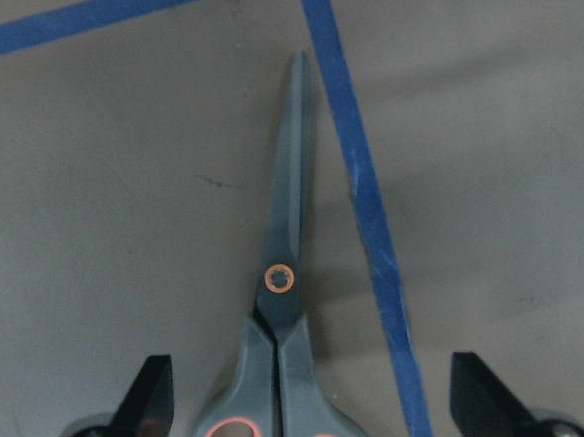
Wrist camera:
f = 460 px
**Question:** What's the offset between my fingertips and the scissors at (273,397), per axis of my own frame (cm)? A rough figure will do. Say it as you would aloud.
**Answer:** one centimetre left / two centimetres down / one centimetre forward

